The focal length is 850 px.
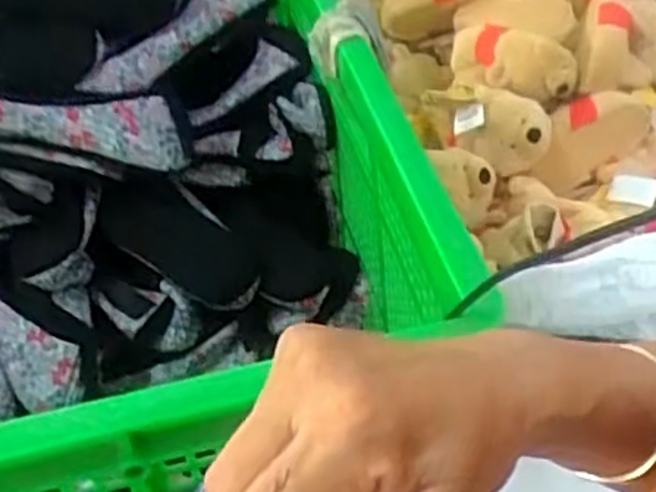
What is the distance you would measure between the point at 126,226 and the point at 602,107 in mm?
744

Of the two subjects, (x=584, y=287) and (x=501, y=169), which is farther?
(x=501, y=169)

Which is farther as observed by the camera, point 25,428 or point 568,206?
point 568,206

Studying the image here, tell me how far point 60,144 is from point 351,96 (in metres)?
0.286

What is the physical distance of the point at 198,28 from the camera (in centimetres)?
92.9

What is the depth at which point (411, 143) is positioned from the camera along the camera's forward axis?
600 millimetres

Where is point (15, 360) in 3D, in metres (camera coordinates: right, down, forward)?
(-0.274, 0.101, 0.764)

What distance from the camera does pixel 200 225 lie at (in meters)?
0.839

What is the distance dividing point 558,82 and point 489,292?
2.826 feet

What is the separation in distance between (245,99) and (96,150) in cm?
20.0

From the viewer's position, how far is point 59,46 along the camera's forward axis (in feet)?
3.056

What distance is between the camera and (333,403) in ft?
0.756

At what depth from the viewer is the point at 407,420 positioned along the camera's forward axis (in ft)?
0.765

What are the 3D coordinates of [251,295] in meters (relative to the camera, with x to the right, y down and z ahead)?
(-0.071, 0.047, 0.795)

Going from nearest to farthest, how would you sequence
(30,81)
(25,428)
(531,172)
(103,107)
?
(25,428) < (103,107) < (30,81) < (531,172)

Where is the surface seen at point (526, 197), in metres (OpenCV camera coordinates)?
(0.282, -0.069, 1.186)

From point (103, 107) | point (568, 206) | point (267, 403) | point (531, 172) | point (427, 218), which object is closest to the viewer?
point (267, 403)

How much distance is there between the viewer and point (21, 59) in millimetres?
954

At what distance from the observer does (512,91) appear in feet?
4.126

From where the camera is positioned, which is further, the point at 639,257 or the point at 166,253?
the point at 639,257

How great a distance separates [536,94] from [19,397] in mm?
847

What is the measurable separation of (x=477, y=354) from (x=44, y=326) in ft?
1.930

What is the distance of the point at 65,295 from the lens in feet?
2.742
